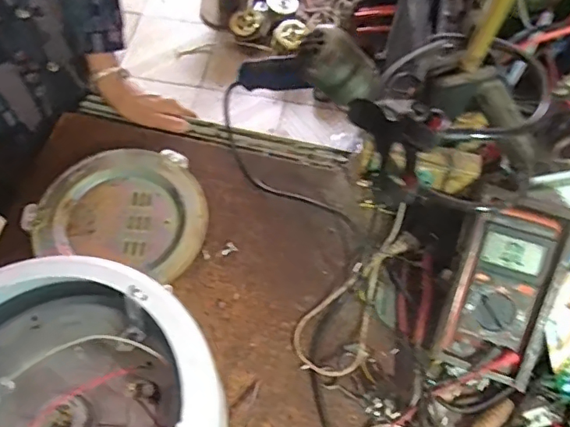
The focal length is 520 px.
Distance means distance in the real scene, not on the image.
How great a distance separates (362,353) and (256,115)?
116.7cm

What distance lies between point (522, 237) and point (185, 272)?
0.387 m

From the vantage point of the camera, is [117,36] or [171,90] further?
[171,90]

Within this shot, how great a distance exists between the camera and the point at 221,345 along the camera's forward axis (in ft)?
2.025

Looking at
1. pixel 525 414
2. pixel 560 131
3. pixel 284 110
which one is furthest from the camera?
pixel 284 110

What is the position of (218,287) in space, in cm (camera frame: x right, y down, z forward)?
(-8.1, 9.0, 64.3)

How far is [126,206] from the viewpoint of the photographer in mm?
667

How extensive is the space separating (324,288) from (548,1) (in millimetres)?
458

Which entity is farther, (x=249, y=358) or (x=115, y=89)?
(x=115, y=89)

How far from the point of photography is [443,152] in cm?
57.2

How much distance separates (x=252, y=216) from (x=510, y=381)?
363mm

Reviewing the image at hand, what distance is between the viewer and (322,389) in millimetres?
595

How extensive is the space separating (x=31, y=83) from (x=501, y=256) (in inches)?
23.75

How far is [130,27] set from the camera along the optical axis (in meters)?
1.669

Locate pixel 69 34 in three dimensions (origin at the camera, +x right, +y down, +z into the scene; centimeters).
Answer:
(-27.1, -22.5, 66.5)

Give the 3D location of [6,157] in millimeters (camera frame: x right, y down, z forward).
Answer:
(-382, -77, 727)

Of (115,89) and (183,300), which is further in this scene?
(115,89)

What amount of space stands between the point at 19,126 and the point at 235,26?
108.1 centimetres

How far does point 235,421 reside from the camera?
575 mm

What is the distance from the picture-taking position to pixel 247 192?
2.305ft

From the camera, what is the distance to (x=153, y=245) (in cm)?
65.3

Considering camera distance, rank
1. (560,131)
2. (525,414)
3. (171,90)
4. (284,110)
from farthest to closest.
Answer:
(284,110)
(171,90)
(560,131)
(525,414)

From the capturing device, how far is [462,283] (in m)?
0.564
